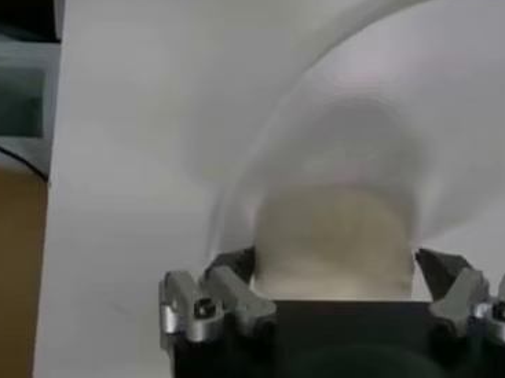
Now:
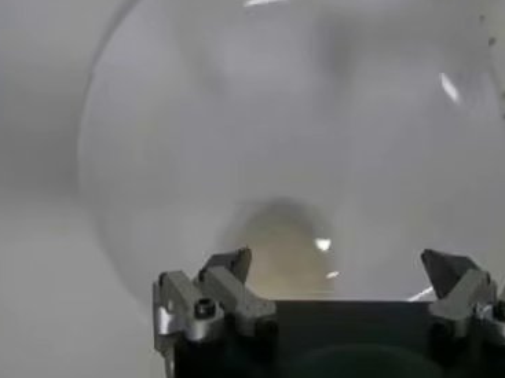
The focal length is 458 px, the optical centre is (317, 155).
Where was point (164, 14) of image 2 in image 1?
[300, 126]
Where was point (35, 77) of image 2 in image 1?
[144, 226]
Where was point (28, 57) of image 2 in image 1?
[135, 201]
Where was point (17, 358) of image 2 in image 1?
out of view
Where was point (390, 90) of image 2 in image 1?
out of view
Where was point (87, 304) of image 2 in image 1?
out of view
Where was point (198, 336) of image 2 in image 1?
on the gripper
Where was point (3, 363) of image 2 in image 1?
out of view
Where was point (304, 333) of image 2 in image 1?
on the gripper
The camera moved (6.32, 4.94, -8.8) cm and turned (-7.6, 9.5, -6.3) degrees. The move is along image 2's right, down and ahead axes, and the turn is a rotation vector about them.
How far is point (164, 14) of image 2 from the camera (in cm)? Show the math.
In image 1: (300, 126)
Lens distortion: small
With the camera's turn undone = (300, 126) rotated by (7.6, -9.5, 6.3) degrees = (229, 57)
Parallax in x = 229 - 164 = 65 px
Pixels from centre = 229 - 317 = -88 px
Depth = (focal length * move right - pixels from centre * move ahead) / parallax = (458 * 6.32 - (-88) * (-8.8)) / 65 = (2894.56 - 774.4) / 65 = 2120.16 / 65 = 32.6 cm
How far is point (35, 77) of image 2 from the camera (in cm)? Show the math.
In image 1: (144, 226)
Lens distortion: small
With the camera's turn undone = (144, 226) rotated by (7.6, -9.5, 6.3) degrees = (49, 143)
Parallax in y = 143 - 77 = 66 px
Pixels from centre = 143 - 155 = -12 px
Depth = (focal length * move down - pixels from centre * move ahead) / parallax = (458 * 4.94 - (-12) * (-8.8)) / 66 = (2262.52 - 105.6) / 66 = 2156.92 / 66 = 32.7 cm
